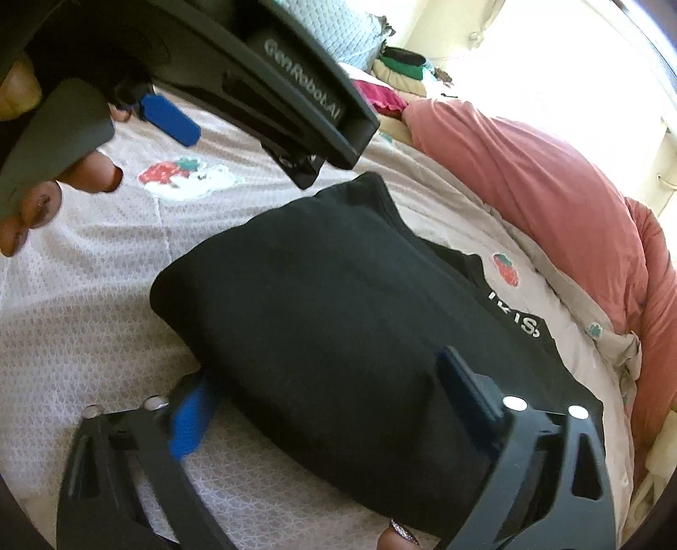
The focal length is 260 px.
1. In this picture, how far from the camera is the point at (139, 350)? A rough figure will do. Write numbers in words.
nine centimetres
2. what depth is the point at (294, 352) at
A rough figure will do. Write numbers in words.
ten centimetres
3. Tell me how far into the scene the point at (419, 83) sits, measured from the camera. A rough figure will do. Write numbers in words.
one hundred thirty-two centimetres
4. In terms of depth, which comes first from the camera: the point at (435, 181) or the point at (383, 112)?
the point at (435, 181)
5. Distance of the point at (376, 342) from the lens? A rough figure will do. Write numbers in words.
twelve centimetres
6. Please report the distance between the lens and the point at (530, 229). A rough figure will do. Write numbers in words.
thirty-nine centimetres
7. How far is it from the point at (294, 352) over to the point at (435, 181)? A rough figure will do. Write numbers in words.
thirty-seven centimetres
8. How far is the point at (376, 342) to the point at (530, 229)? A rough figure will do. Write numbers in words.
forty-six centimetres
